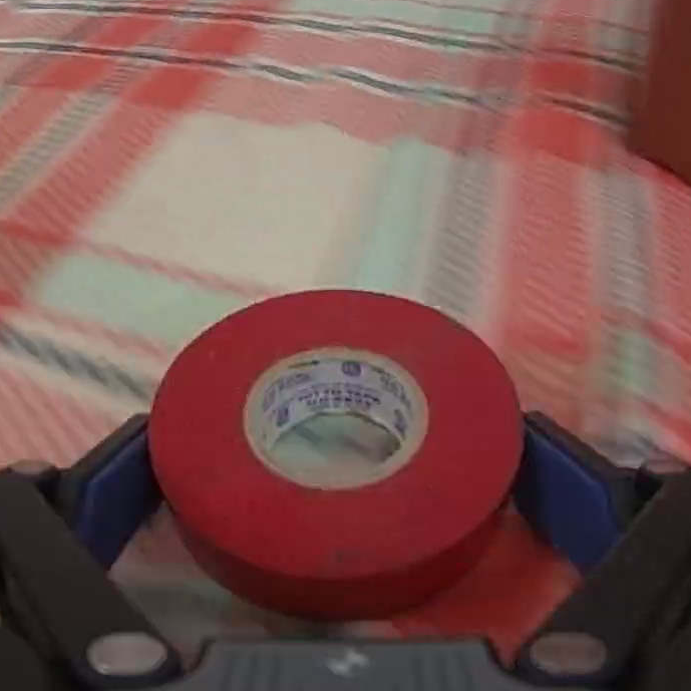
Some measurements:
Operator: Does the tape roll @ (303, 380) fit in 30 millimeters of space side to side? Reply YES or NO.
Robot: NO
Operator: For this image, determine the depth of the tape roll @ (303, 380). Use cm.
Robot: 12.3 centimeters
